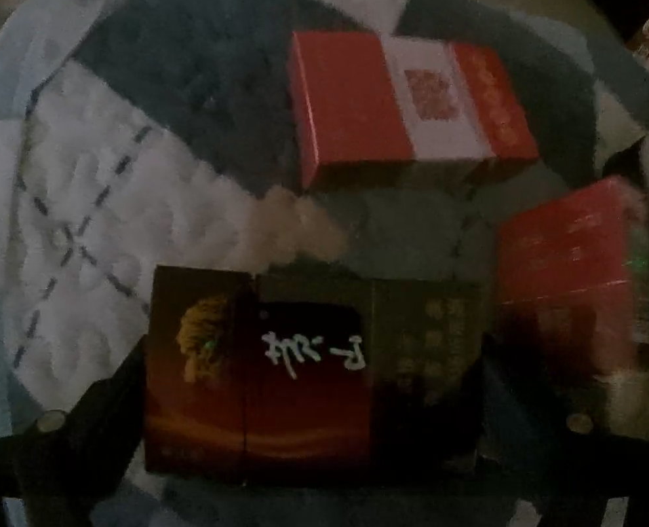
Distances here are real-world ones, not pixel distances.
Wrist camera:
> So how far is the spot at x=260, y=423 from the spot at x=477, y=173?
approx. 11.6 cm
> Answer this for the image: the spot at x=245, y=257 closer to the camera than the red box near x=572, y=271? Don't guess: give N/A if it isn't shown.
no
